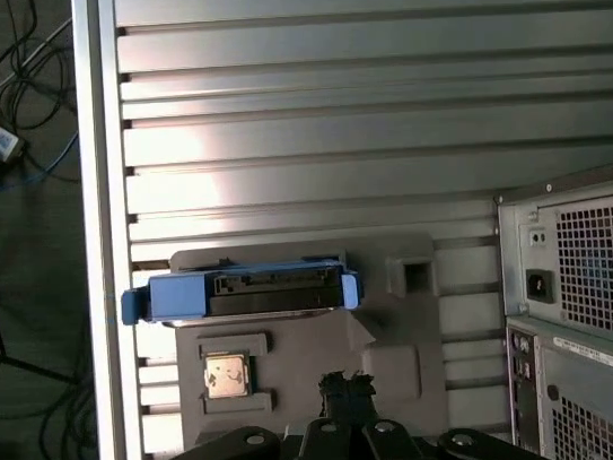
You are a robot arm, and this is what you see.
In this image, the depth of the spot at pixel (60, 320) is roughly 118.6 centimetres.
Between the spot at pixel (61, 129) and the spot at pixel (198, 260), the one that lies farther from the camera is the spot at pixel (61, 129).
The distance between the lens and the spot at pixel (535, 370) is 31.6 centimetres.
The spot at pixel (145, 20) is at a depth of 38.0 centimetres.
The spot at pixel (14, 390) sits 118.1 centimetres from the camera.
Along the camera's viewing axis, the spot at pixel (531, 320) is 34.0 centimetres out.
